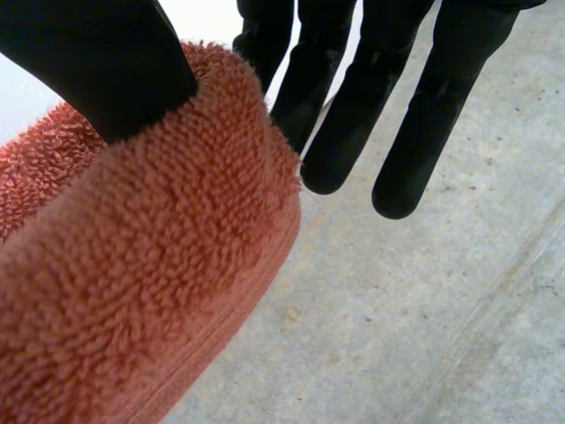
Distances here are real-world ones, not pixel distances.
Say how far the spot at pixel (355,409) is from the spot at pixel (555,372).

About 284 millimetres.

From this vantage point, how far off is the spot at pixel (361,395)?

About 625 millimetres.

What distance separates the spot at pixel (555,372) from the camera?

About 548 millimetres.

how far away is the spot at pixel (478,196) from the camera in this shot

About 698 millimetres.

